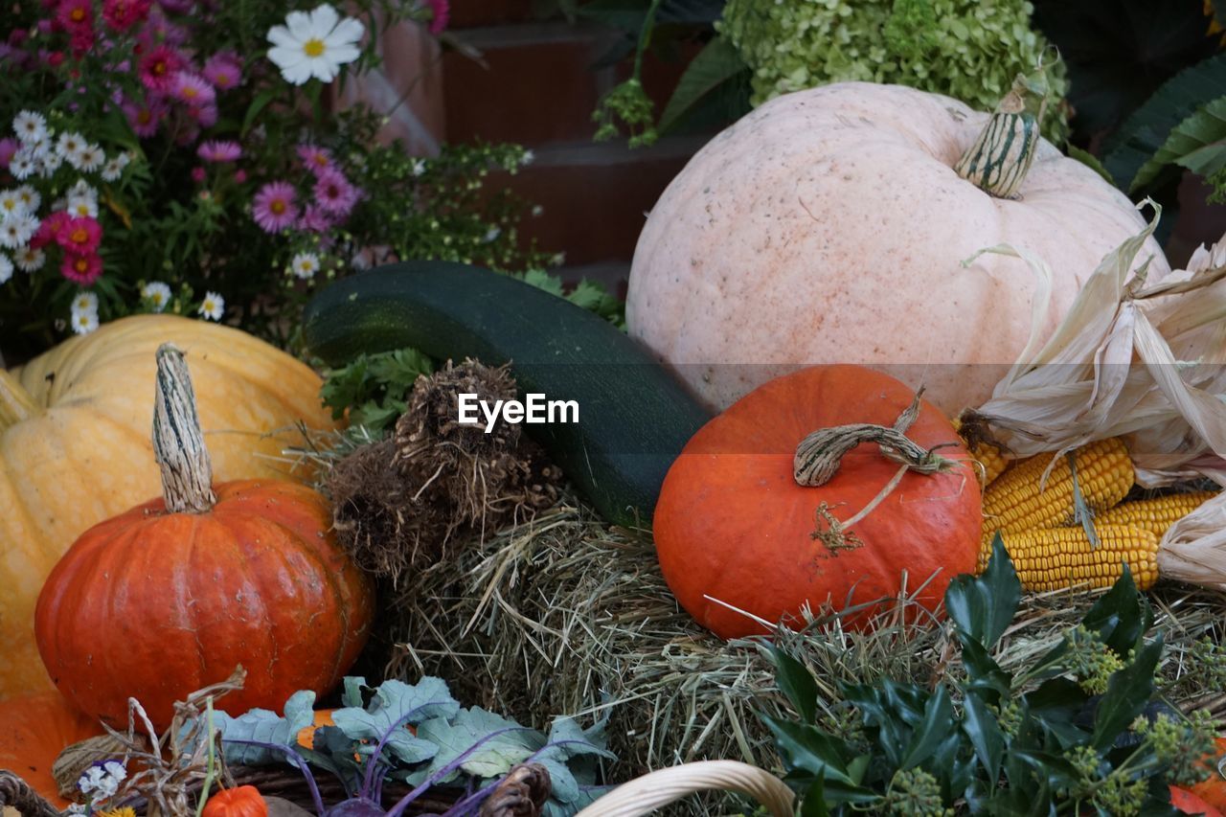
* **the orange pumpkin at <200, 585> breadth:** 21 cm
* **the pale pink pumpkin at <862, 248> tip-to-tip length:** 36 cm
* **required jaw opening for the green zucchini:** 10 cm
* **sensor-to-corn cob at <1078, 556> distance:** 114 cm
